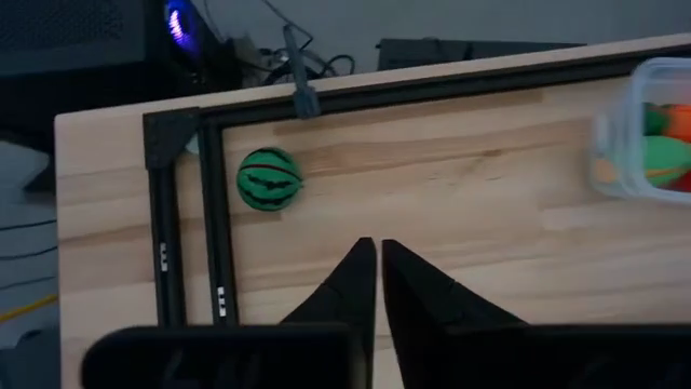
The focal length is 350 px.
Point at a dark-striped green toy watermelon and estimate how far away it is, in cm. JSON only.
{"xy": [270, 178], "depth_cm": 31.8}
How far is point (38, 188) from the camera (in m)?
1.140
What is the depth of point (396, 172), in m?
0.374
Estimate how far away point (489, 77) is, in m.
0.368
